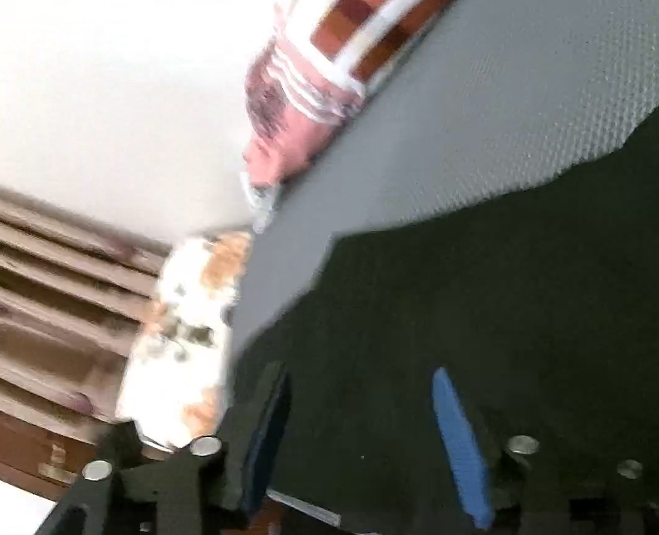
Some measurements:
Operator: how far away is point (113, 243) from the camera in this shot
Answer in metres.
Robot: Close to 1.176 m.
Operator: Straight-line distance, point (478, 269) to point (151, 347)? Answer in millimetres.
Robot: roughly 926 mm
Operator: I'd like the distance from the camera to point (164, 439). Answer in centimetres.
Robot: Its depth is about 77.8 cm.
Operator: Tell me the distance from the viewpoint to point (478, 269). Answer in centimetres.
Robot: Roughly 20.0 cm from the viewpoint.
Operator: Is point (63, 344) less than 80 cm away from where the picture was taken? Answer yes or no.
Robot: No.
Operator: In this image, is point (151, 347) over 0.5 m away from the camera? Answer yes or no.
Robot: Yes.
